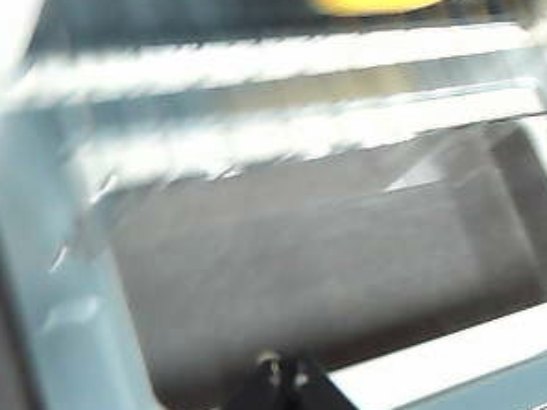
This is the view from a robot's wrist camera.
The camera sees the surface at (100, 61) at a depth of 29 centimetres.
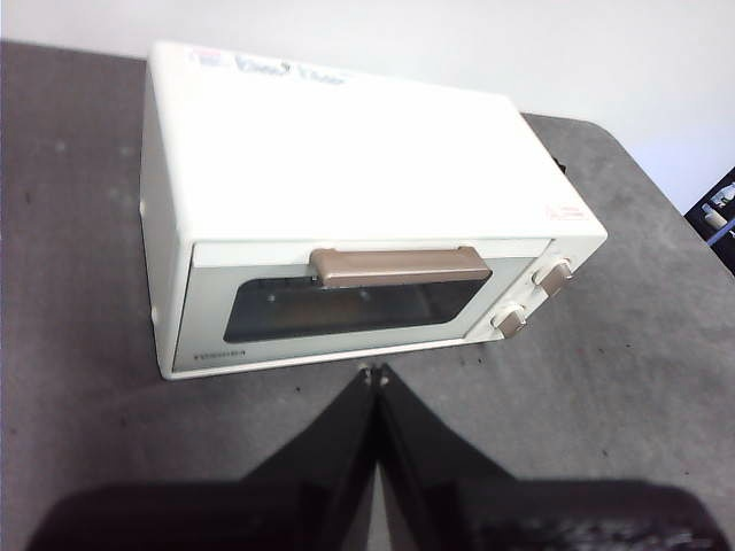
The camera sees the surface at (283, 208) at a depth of 33 centimetres.
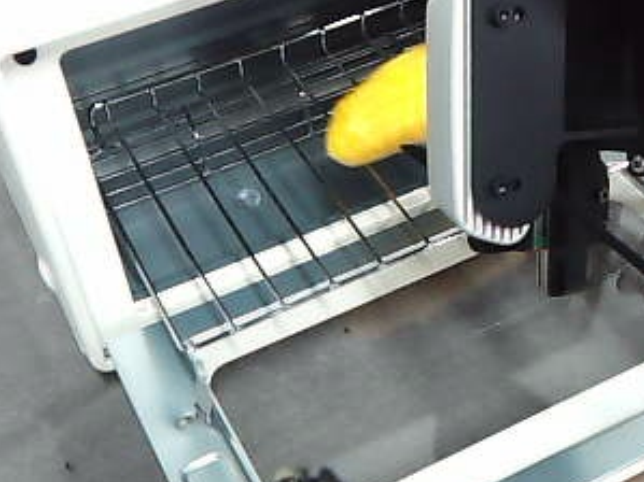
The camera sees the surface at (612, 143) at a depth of 27 centimetres.
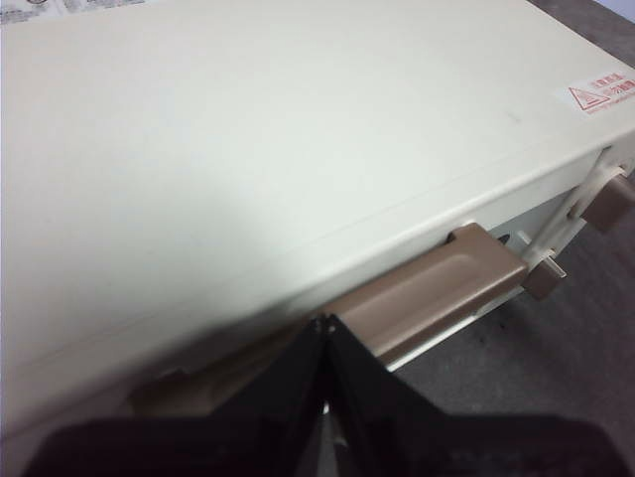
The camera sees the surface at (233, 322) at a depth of 13 centimetres.
